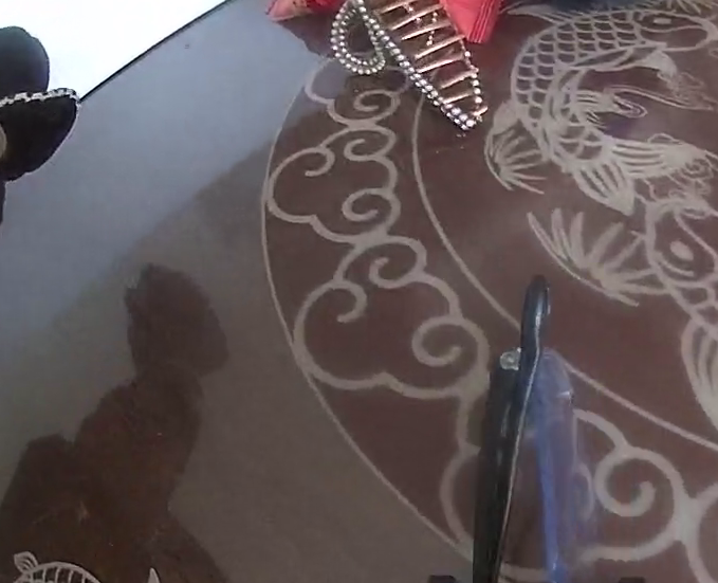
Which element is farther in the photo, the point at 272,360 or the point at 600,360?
the point at 272,360

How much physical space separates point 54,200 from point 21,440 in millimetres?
118

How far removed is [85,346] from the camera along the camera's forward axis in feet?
0.667

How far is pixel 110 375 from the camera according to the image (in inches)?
7.55

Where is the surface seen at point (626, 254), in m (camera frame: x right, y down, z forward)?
(0.070, -0.012, 0.164)

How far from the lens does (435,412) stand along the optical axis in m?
0.151

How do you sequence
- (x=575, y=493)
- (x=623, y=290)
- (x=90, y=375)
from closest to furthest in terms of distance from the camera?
(x=575, y=493) < (x=623, y=290) < (x=90, y=375)

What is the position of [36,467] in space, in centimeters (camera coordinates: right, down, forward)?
(-10.3, 4.7, 18.1)

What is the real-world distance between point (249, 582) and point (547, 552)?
69 mm

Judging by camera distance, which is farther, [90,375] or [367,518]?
[90,375]

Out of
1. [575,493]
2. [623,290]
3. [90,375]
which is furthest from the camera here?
[90,375]

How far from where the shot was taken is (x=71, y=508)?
16.7 centimetres

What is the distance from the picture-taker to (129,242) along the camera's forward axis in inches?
8.98

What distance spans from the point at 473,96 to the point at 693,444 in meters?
0.135

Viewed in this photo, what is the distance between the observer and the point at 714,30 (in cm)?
22.4

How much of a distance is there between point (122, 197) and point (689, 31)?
0.760 feet

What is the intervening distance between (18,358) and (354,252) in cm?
12.9

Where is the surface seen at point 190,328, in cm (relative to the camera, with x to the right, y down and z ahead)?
(-5.1, 0.9, 19.2)

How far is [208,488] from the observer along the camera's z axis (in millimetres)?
157

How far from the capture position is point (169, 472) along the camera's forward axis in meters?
0.164

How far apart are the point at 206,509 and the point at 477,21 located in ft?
0.651

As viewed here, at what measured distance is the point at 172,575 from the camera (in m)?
0.146
